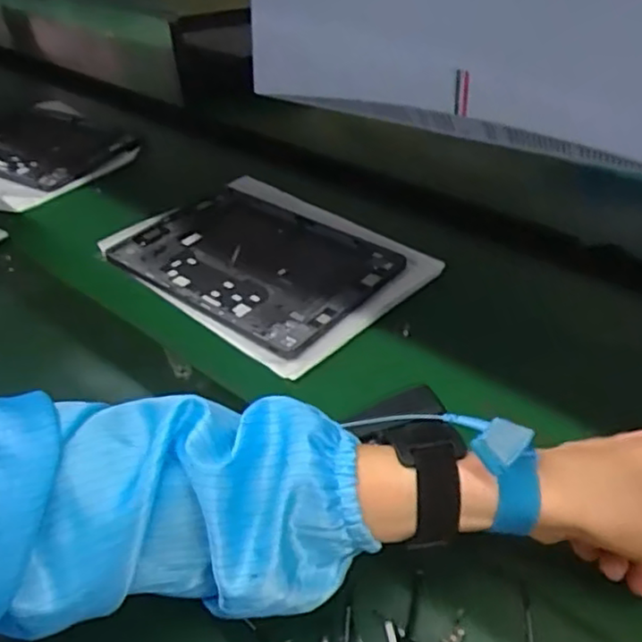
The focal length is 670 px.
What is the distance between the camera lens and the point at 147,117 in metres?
0.93

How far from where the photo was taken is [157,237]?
26.97 inches

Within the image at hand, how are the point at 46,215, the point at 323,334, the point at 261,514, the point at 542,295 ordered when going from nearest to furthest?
1. the point at 261,514
2. the point at 323,334
3. the point at 542,295
4. the point at 46,215

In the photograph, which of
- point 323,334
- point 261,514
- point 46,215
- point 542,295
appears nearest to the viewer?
point 261,514

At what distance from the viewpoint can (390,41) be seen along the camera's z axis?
2.020ft

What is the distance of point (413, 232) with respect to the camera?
67.3 centimetres

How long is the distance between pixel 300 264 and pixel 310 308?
71mm

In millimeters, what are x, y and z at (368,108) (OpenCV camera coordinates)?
(45, -199, 628)

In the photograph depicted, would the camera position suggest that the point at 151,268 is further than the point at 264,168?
No

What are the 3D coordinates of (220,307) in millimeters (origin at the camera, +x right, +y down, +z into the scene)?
(-89, -12, 595)

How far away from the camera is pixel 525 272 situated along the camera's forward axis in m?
0.62

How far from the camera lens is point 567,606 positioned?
0.38m

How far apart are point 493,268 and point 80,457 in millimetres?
436

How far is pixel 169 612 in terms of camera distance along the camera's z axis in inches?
14.72

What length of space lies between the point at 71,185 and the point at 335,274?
0.37 metres

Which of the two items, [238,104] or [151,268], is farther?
[238,104]

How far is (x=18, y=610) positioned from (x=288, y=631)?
13.8 centimetres

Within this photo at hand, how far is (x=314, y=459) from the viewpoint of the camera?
12.41 inches

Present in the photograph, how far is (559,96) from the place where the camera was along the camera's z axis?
0.62 m

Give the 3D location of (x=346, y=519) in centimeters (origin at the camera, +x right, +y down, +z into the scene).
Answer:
(1.2, 9.7, 32.7)

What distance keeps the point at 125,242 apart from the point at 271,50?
25.1cm

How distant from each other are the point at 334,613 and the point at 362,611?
1.5cm

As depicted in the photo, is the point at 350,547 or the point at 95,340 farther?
the point at 95,340
